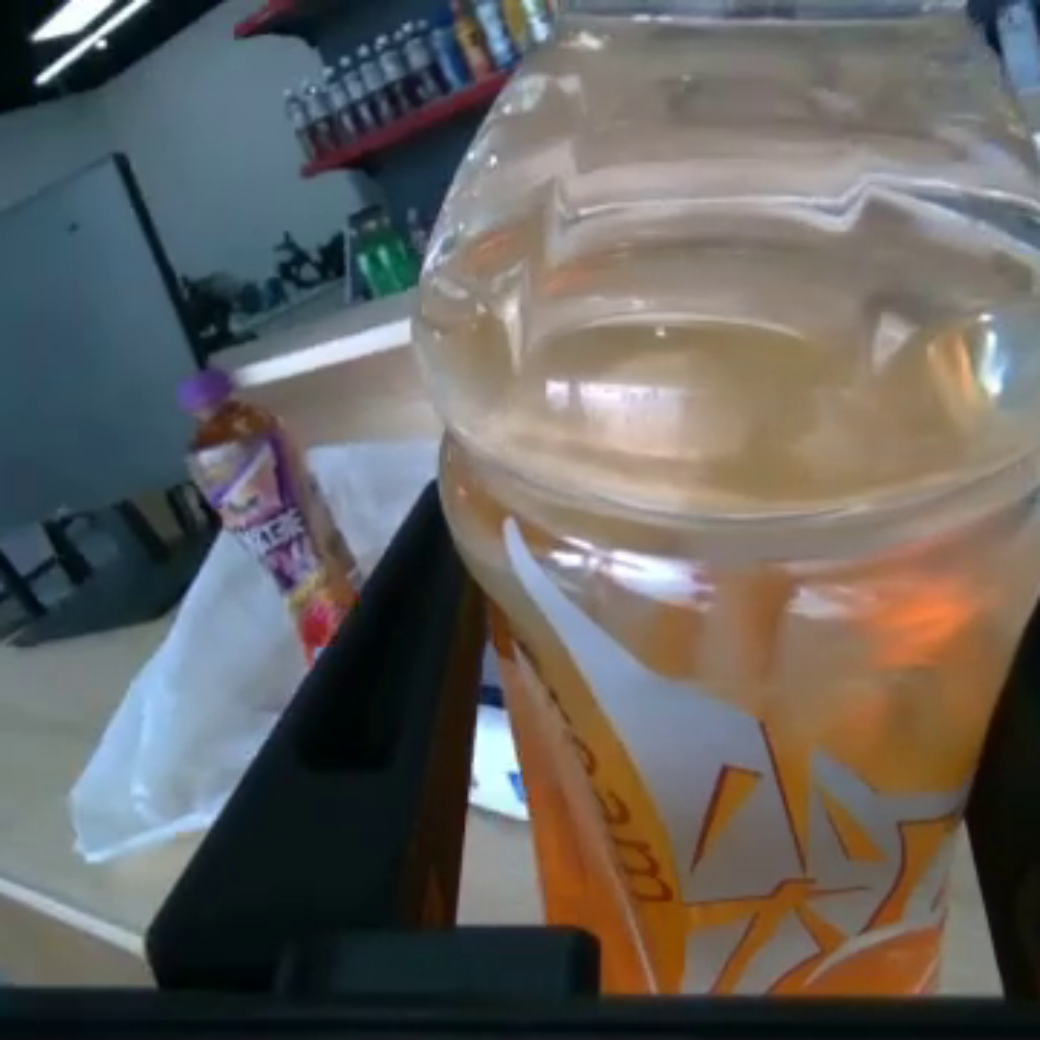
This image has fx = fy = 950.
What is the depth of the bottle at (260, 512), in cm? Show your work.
Actual span ≈ 6.0 cm
Endpoints: (230, 532), (313, 480)
Apparent span = √((313 − 230)² + (532 − 480)²) = 98 px
Depth = focal length × actual span ÷ apparent span = 950 × 6.0 ÷ 98 = 58.2 cm
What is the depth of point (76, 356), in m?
0.95
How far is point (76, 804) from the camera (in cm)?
59.3
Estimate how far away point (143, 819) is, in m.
0.56
